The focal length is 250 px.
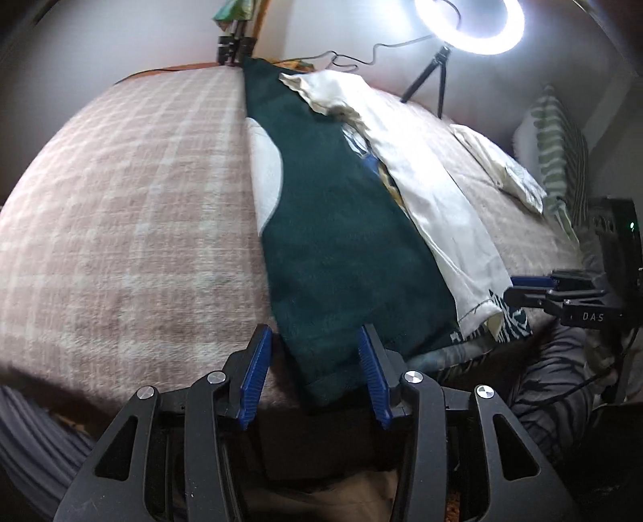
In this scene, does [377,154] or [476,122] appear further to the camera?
[476,122]

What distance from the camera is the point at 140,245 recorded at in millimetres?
128

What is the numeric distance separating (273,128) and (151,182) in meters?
0.133

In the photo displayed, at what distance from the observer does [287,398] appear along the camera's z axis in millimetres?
110

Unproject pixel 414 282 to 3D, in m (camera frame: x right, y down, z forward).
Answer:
(0.066, 0.010, 0.163)

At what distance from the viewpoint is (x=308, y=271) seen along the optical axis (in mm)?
144

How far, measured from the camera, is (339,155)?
0.725ft

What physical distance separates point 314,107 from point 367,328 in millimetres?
294

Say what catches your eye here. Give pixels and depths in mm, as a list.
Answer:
- pink checked blanket (121,201): 140 mm

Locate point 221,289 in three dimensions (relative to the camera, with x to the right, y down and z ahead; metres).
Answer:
(-0.053, 0.012, 0.130)

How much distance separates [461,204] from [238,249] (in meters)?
0.235

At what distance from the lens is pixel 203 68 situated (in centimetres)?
34.3

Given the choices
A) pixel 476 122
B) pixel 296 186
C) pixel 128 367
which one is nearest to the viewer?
pixel 128 367

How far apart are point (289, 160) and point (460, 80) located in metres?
0.698

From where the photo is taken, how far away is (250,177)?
0.182 meters

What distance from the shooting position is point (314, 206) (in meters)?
0.175

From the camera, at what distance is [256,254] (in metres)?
0.148

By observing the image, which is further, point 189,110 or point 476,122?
point 476,122
